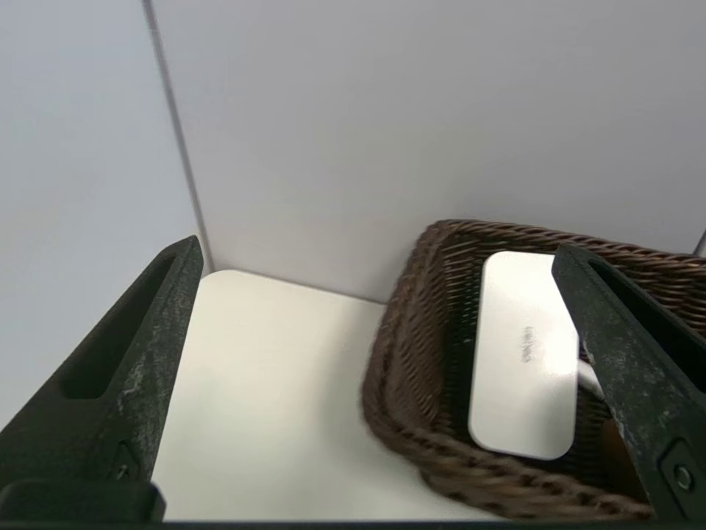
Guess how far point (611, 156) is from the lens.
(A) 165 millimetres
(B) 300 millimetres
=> B
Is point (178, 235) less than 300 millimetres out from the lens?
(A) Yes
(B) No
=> B
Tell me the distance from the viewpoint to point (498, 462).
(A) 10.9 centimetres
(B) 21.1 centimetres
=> B
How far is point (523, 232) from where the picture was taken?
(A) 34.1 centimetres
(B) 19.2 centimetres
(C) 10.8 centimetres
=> A
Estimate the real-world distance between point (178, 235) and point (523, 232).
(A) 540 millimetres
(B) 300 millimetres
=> B
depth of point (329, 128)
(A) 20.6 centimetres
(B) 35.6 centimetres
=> B
